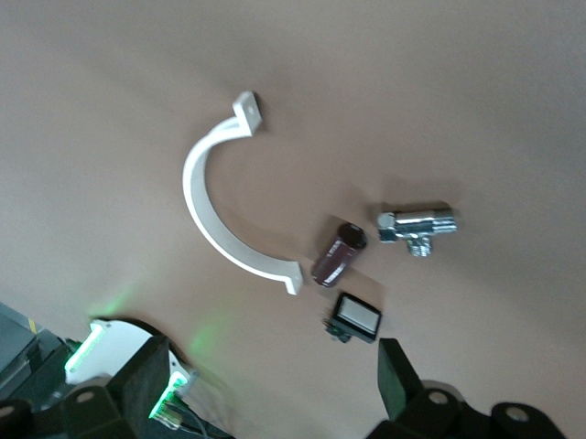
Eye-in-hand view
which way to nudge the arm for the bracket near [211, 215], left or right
left
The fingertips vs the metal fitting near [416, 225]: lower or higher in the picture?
lower
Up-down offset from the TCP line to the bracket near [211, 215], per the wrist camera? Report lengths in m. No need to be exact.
0.05 metres up
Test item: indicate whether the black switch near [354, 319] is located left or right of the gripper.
right
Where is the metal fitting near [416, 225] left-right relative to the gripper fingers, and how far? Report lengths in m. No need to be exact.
0.10 metres to the right
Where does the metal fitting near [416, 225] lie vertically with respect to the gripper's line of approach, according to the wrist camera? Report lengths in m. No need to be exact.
0.05 metres up
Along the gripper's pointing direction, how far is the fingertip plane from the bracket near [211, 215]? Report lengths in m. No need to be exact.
around 0.20 metres
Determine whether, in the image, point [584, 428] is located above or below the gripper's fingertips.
below
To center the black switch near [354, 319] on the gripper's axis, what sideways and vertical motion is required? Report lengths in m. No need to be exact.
0.07 metres to the right, 0.05 metres down
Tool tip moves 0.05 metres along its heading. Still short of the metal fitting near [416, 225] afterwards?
yes
